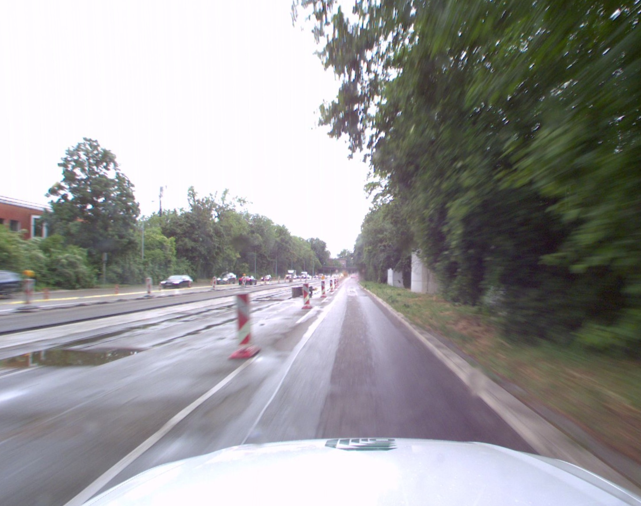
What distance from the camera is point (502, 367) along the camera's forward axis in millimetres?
6001

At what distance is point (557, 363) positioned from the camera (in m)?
6.25

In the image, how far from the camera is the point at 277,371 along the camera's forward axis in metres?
6.97

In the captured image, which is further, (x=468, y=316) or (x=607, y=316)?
(x=468, y=316)

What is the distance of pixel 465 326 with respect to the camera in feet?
35.7

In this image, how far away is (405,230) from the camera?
32335 mm

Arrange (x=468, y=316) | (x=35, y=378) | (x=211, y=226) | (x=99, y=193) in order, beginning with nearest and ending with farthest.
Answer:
(x=35, y=378), (x=468, y=316), (x=99, y=193), (x=211, y=226)

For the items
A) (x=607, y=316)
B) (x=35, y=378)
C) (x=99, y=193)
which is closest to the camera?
(x=35, y=378)

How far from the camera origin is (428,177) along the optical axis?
9.80 meters

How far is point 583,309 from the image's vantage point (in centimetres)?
746

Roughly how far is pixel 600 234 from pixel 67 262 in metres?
40.5

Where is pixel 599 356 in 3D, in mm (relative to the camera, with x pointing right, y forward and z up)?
(4741, 6767, -1732)

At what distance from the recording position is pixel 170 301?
24.2 metres

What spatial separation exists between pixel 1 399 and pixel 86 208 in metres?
45.7

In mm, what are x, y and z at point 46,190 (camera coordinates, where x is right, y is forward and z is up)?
(-26094, 43905, 5852)

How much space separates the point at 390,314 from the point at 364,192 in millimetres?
22317

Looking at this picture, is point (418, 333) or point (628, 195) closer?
point (628, 195)

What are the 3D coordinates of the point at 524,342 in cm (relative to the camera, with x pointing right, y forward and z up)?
(353, 699, -152)

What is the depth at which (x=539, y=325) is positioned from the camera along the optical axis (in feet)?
25.9

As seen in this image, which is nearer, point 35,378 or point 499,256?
point 35,378

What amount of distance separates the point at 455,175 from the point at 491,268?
6.76ft

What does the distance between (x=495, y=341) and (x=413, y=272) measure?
3164 centimetres

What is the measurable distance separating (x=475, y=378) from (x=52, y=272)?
1561 inches
